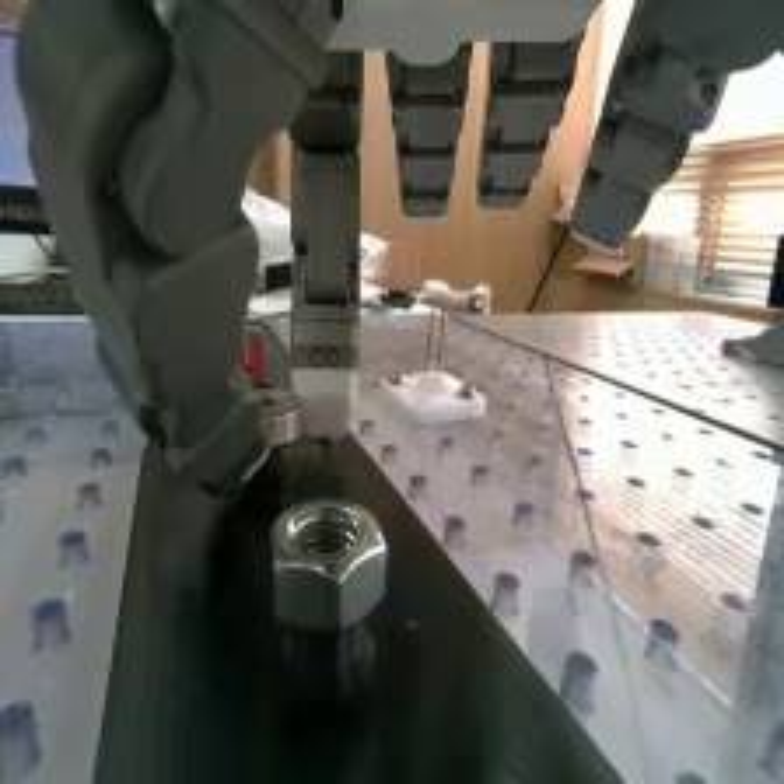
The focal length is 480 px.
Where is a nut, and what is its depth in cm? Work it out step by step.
Pixel: (327, 558)
Edges: (274, 567), (383, 567)
Span in the image = 383 - 274 = 109 px
True span: about 1.7 cm
Distance from the camera = focal length * true span / span in the image = 480 * 1.7 / 109 = 7.5 cm
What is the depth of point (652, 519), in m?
0.15
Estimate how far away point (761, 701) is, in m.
0.09
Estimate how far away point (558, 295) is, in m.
3.13
